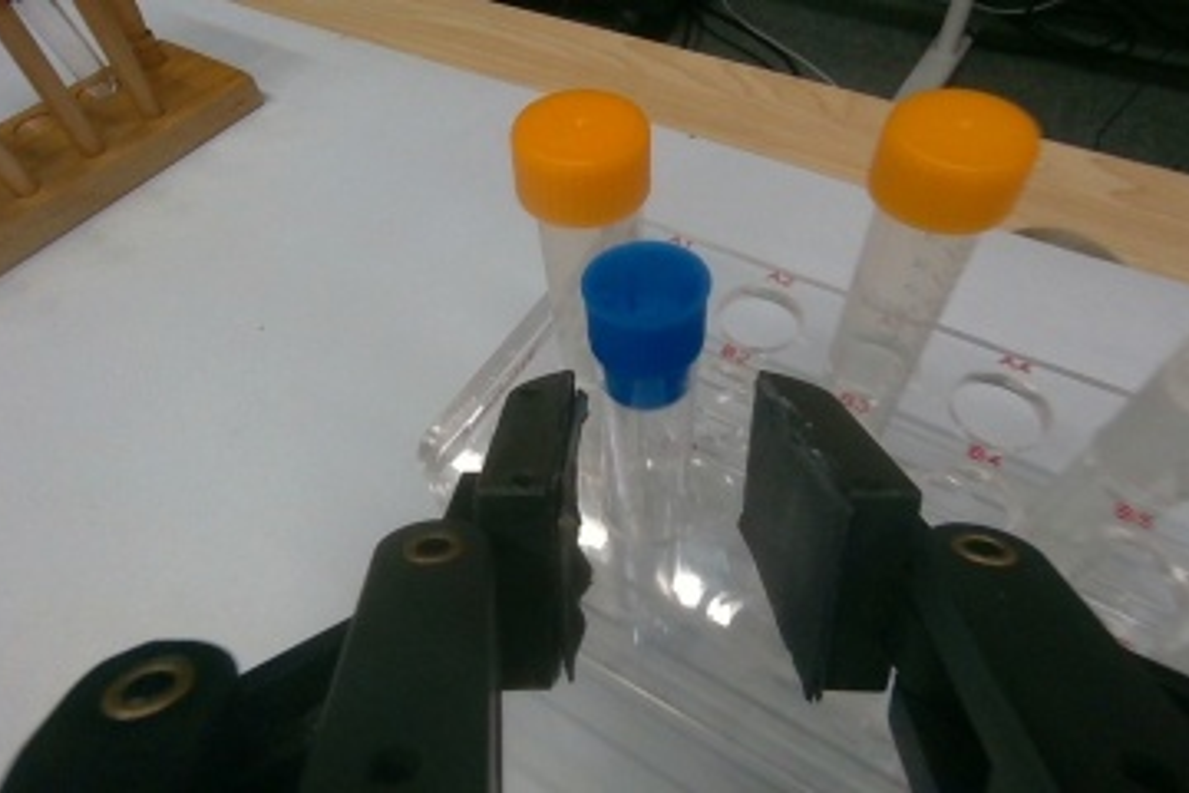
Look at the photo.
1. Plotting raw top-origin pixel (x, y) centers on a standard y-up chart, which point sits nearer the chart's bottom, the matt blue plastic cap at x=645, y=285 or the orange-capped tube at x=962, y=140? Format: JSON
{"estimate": "the orange-capped tube"}
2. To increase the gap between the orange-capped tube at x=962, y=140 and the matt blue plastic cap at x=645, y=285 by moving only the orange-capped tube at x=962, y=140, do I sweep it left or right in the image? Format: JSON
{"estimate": "right"}
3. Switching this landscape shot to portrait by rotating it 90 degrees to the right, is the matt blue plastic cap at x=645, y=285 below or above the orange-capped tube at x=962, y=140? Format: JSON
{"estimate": "above"}
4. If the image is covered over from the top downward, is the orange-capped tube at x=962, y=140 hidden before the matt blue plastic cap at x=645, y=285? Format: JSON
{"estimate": "yes"}
